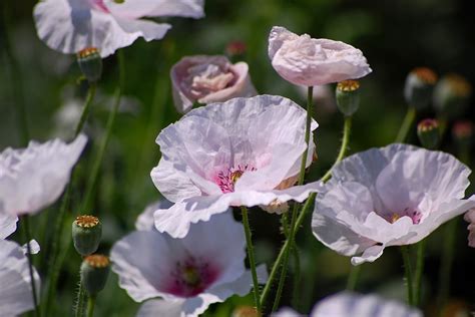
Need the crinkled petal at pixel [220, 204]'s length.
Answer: 86 mm.
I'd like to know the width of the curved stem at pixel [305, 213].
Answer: 3 mm.
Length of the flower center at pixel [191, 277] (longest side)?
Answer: 34 mm.
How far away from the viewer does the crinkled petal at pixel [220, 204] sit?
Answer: 815 mm.
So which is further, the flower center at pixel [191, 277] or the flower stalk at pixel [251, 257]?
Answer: The flower center.
